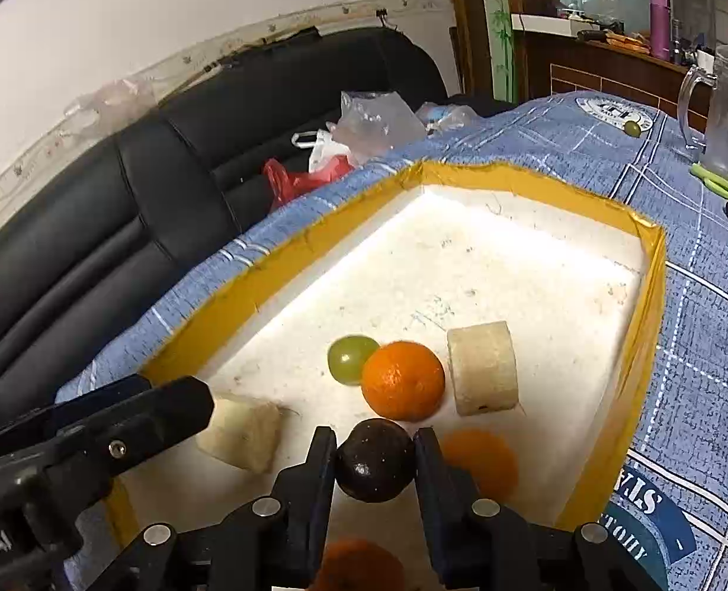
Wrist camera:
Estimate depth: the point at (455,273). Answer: 21.8 cm.
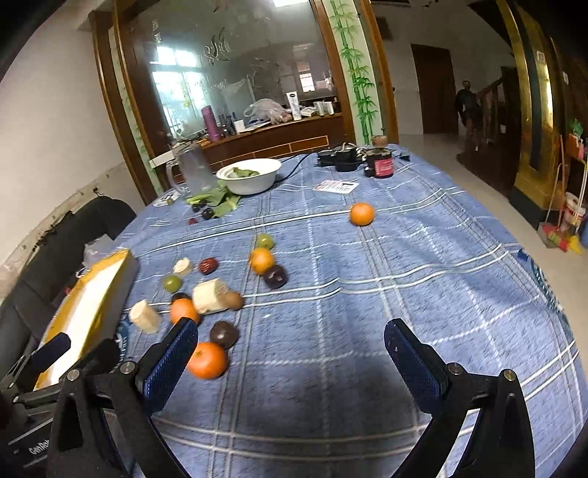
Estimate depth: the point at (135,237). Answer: 47.8 cm.
